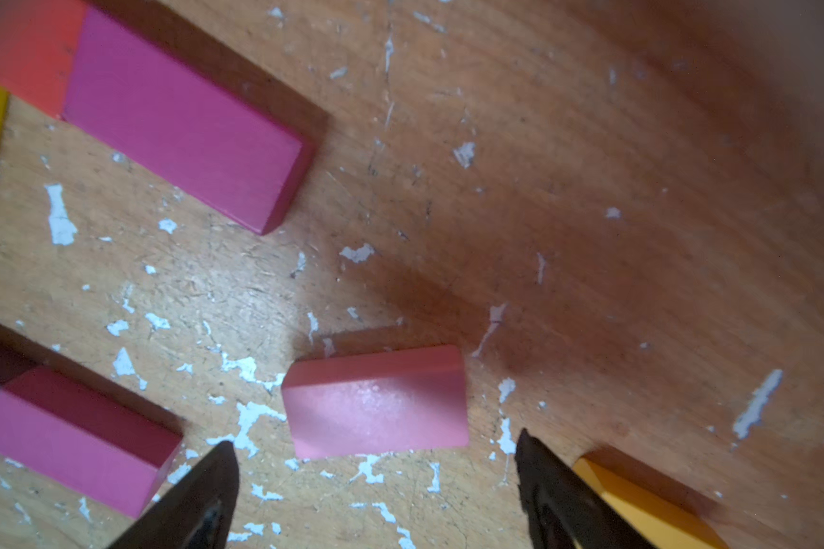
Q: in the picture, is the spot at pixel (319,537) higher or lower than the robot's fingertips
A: lower
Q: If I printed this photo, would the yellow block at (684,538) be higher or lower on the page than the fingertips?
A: lower
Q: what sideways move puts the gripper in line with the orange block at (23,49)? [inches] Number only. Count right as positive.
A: -3.8
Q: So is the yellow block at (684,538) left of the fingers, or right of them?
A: right
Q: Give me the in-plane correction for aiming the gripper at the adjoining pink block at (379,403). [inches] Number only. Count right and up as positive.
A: 0.0, 0.1
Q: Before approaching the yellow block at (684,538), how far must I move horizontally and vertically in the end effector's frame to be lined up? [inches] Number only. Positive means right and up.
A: 4.5, -1.9
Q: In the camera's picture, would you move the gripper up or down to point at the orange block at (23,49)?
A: up
